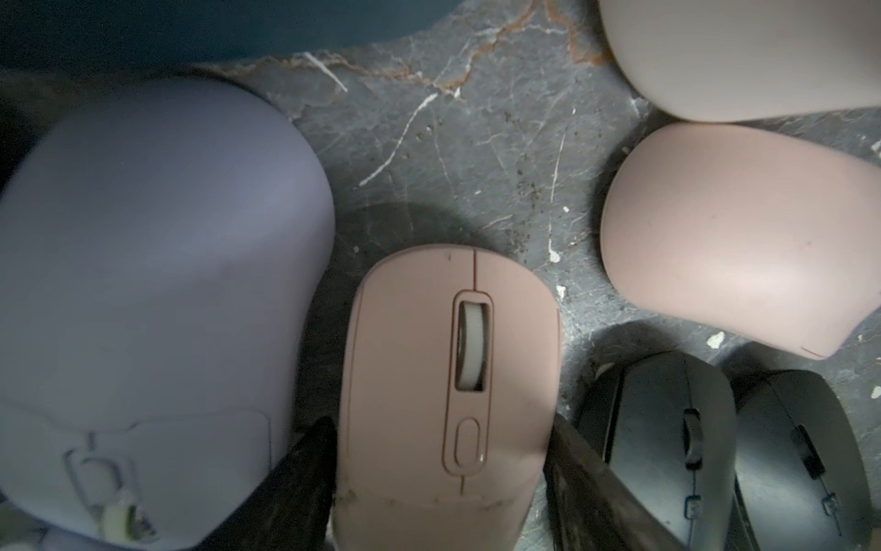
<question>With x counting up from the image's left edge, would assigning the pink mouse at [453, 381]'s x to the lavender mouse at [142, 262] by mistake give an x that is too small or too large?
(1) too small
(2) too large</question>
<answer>(2) too large</answer>
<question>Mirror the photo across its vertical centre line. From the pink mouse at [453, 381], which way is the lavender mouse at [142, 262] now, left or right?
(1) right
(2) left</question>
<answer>(1) right</answer>
